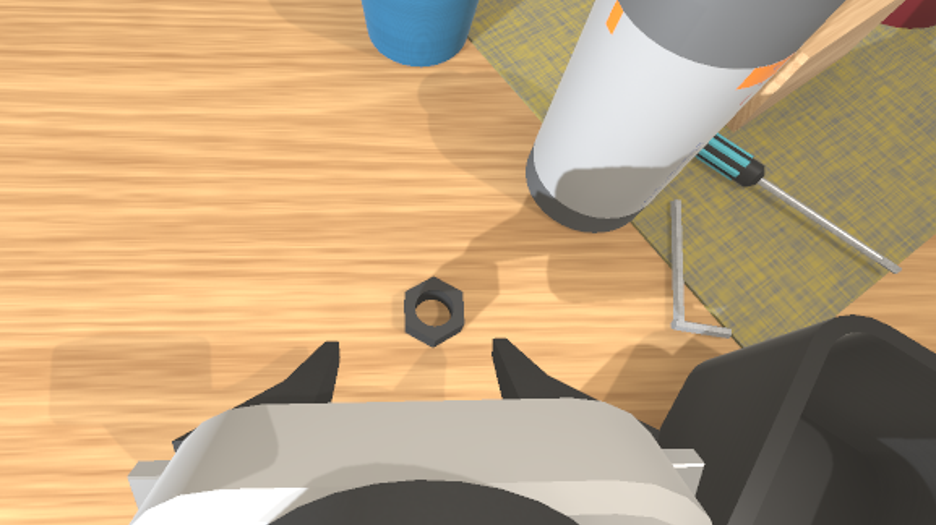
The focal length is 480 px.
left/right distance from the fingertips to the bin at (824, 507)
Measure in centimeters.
17.0 centimeters to the right or so.
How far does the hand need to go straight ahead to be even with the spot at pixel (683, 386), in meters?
The spot at pixel (683, 386): 0.028 meters.
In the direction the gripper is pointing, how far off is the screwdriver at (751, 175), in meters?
Roughly 0.090 meters.
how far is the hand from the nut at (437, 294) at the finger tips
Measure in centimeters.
roughly 4.8 centimeters
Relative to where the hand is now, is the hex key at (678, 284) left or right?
Right!
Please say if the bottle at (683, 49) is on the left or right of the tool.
Right!
